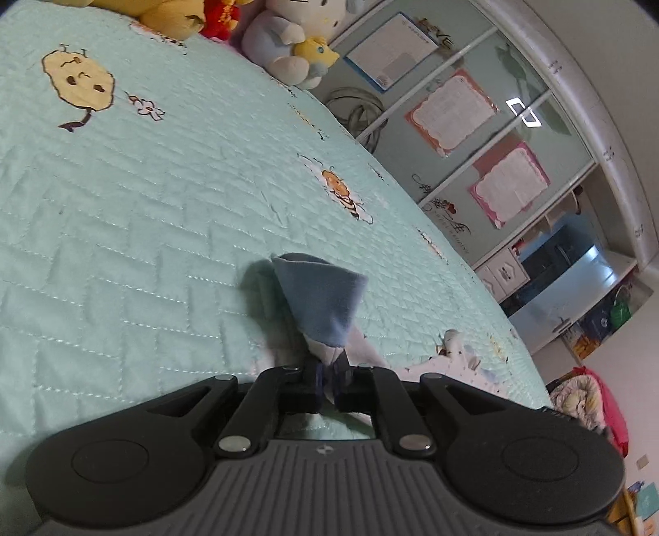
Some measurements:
[request] Give the range difference of the surface at (539, 280) relative to the surface at (237, 332). Answer in feet.
[reply] My estimate is 14.5 ft.
[request] What distance separates the surface at (407, 38) from the camera? Answer in feet.
[reply] 5.6 ft.
[request] What's the depth of the surface at (505, 162) in this frame? Answer in feet.
[reply] The camera is 6.3 ft from the surface at (505, 162).
[request] Looking at this photo, is the surface at (545, 429) farther from the camera than the surface at (494, 287)?
[reply] nope
[request] Give me the range from the camera to the surface at (470, 343). Answer in feet.
[reply] The surface at (470, 343) sits about 1.6 ft away.
[request] How far from the surface at (470, 343) is the surface at (545, 429)? Answer in feet.
[reply] Around 1.5 ft, point to point.
